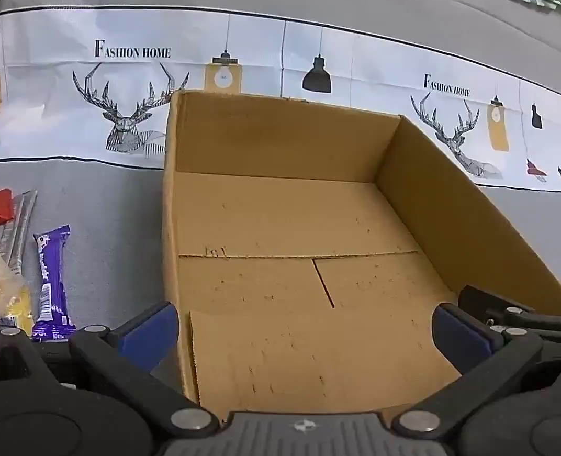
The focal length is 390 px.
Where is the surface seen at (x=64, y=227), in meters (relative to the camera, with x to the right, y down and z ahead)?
(-0.215, 0.001, 0.344)

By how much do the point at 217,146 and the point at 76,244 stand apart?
18.6 cm

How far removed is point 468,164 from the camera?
69.4 centimetres

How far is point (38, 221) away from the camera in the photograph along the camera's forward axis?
13.99 inches

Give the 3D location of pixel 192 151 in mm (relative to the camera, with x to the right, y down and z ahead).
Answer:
(-99, -84, 421)

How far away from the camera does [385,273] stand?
0.384 meters

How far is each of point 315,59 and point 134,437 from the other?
67.0 centimetres

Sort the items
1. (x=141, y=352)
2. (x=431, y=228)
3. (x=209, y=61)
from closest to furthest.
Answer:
1. (x=141, y=352)
2. (x=431, y=228)
3. (x=209, y=61)

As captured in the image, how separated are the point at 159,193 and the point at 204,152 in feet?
0.246

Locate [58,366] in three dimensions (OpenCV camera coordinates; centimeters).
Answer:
(-5.6, 3.5, 8.2)

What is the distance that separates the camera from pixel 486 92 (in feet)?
2.472

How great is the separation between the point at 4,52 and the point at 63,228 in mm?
356

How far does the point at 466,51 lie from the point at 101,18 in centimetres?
72.1

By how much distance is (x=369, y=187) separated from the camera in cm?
49.9

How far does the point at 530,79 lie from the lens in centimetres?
80.2

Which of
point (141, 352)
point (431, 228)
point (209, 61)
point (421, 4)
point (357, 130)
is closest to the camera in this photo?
point (141, 352)

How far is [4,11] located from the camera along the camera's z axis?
412 mm

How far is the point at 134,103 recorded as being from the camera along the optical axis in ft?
1.847

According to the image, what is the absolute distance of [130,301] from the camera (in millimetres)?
324

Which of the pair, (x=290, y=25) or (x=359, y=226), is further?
(x=290, y=25)

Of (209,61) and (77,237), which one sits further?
(209,61)

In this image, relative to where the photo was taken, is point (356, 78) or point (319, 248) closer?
point (319, 248)

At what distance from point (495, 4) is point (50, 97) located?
3.035 ft
